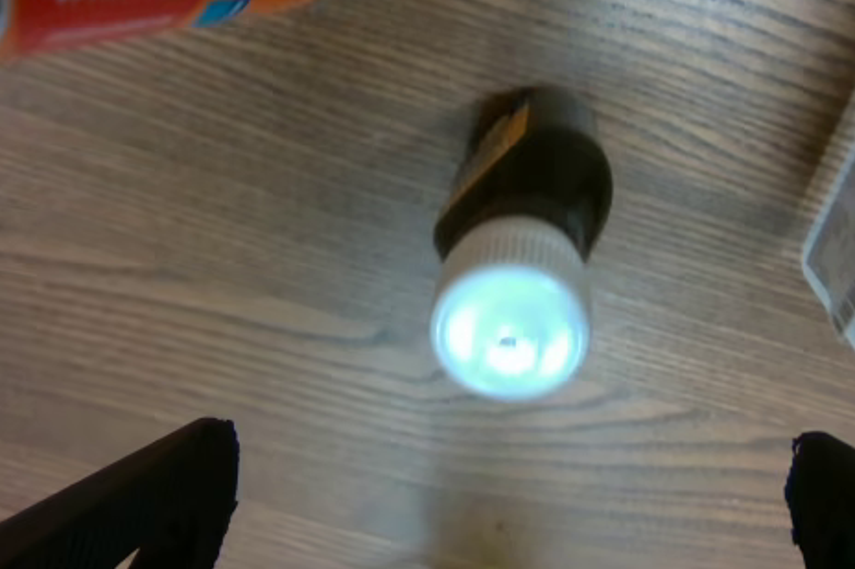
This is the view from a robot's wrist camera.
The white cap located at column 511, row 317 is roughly 27 mm across.
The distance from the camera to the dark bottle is 110 mm.
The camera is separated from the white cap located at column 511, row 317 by 102 mm.
